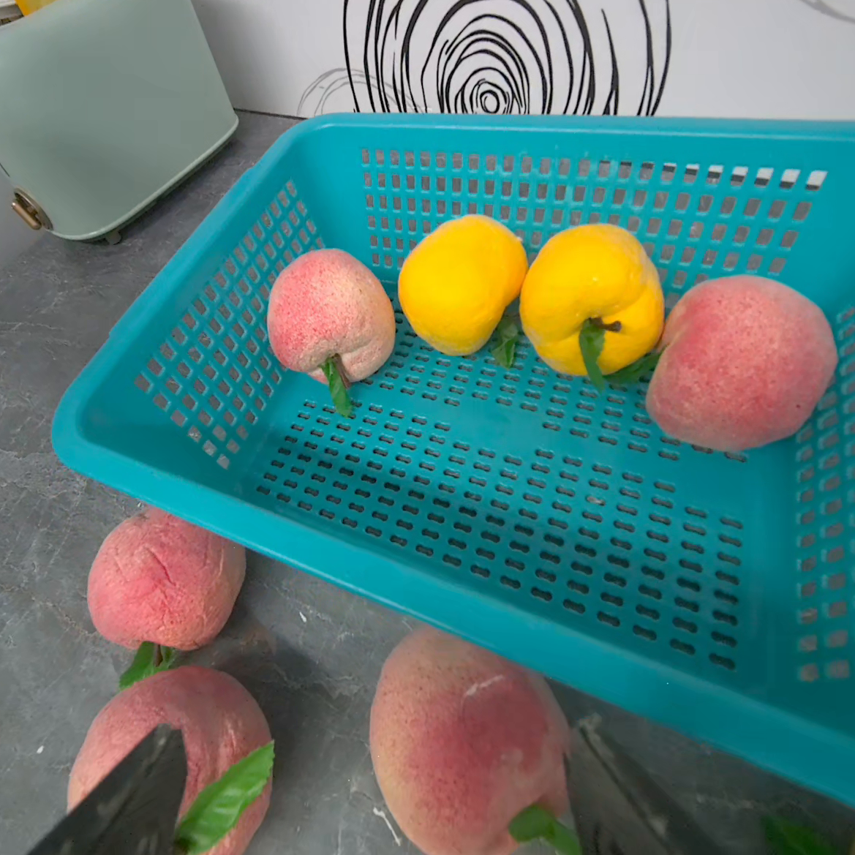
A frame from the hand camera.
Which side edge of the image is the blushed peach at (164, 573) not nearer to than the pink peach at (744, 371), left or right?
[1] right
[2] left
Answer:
[1]
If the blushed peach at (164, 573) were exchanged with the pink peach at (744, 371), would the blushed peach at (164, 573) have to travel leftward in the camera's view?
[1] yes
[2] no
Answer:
[2]
